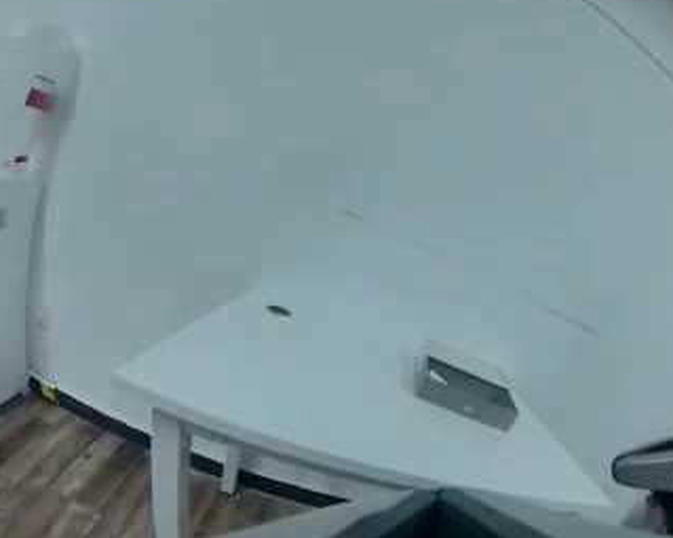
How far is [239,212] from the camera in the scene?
3.208 feet

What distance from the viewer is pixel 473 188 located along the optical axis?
2.941 feet

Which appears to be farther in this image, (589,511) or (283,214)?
(283,214)

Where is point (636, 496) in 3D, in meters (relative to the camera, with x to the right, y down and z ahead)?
(1.535, 1.178, 0.901)

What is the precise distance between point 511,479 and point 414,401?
0.252m

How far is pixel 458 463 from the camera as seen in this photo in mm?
424

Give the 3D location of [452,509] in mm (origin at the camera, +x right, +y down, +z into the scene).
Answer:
(33, 75, 77)

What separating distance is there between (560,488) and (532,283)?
2.175 ft

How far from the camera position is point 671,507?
0.116 meters

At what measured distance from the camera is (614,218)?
2.749ft

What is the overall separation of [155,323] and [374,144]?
2.875 feet

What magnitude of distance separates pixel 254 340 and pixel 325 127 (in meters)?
0.626

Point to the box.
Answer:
(467, 389)

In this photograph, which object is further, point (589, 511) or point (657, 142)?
point (657, 142)

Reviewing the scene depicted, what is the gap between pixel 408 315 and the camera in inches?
37.34

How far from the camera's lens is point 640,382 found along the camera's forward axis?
85.9 cm

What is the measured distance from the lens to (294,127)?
942 millimetres
